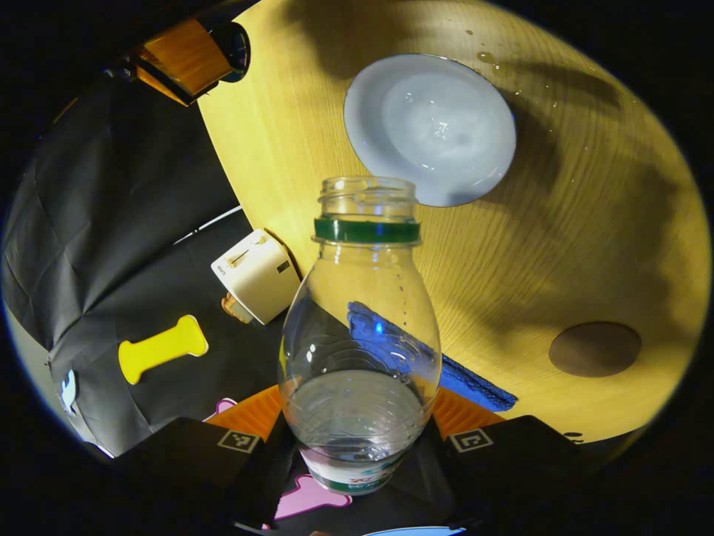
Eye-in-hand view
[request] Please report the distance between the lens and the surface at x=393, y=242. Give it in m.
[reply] 0.077 m
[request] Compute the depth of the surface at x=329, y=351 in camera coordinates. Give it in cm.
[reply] 7.5 cm
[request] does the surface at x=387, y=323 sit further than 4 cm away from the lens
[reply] yes
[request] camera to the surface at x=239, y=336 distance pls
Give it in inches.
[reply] 19.4 in
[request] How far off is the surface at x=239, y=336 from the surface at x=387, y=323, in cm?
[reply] 53.2 cm
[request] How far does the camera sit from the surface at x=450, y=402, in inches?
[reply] 3.7 in
